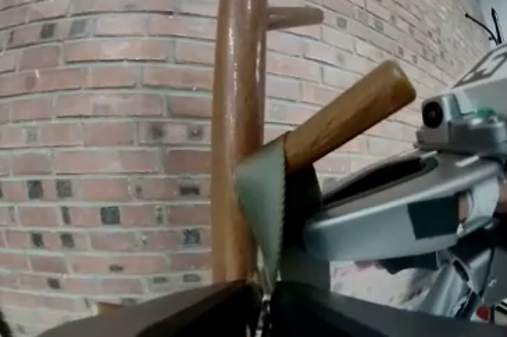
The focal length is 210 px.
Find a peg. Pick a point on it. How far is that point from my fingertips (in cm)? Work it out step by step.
Where the fingertips would meet: pixel (275, 279), depth ≈ 11.0 cm
Peg: pixel (352, 114), depth ≈ 7.0 cm
Forward = object depth − fingertip depth = 7.0 − 11.0 = -4.0 cm
Right of the fingertips ≈ 2.5 cm
Down from the fingertips ≈ -7.8 cm
Distance = √(forward² + right² + down²) = √((-4.0)² + 2.5² + (-7.8)²) = 9.1 cm
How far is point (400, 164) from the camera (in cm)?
12.7
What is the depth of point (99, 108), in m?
0.345
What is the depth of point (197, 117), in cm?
41.7
